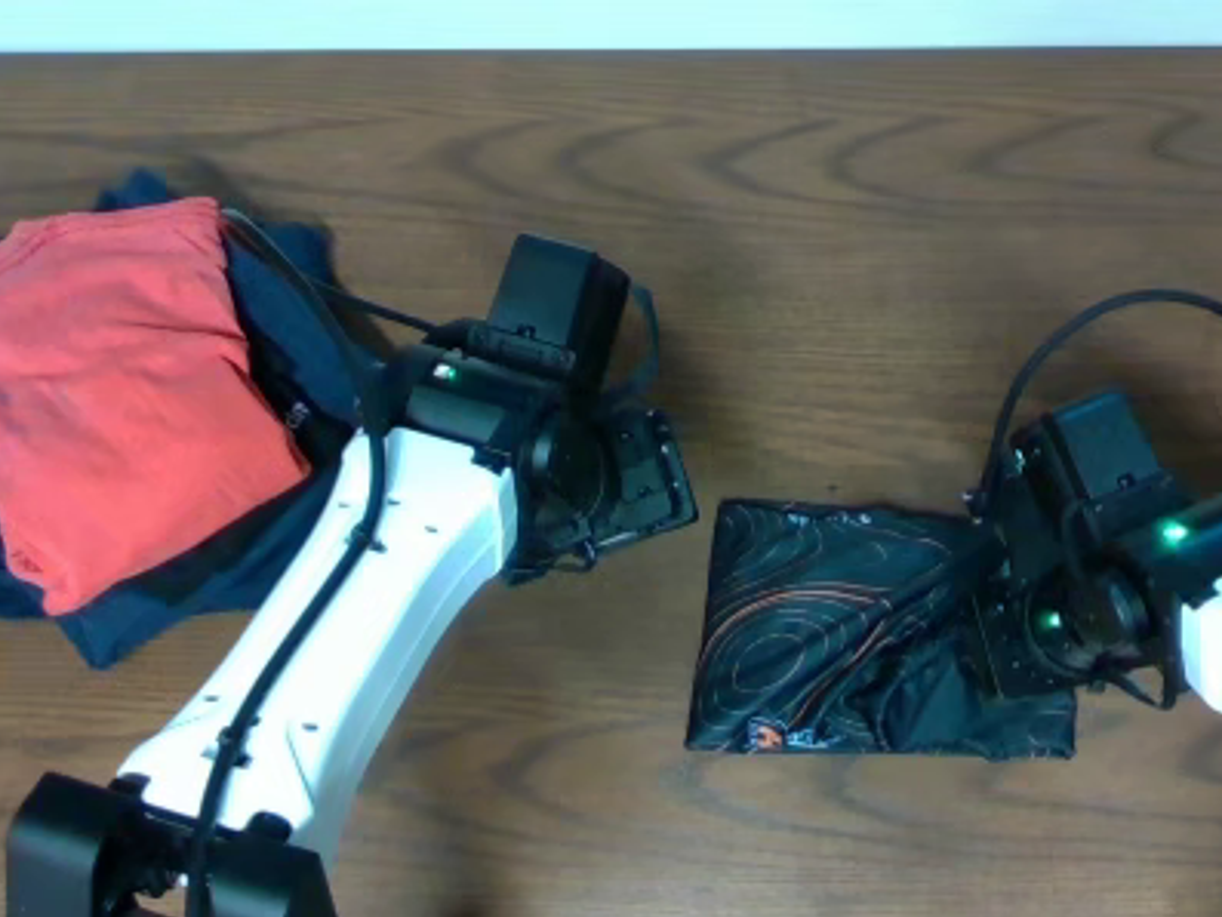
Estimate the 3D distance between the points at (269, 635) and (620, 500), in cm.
27.7
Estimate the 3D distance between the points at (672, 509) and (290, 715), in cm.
30.4
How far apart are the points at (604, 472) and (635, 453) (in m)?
0.039
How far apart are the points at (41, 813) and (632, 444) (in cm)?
37.7
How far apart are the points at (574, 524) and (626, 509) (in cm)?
4.4
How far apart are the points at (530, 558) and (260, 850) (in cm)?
33.5
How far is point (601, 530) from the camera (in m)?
0.735
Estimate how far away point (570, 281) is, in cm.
62.6
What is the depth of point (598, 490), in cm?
69.7
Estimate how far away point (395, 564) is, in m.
0.505
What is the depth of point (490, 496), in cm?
53.8
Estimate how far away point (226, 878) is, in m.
0.415
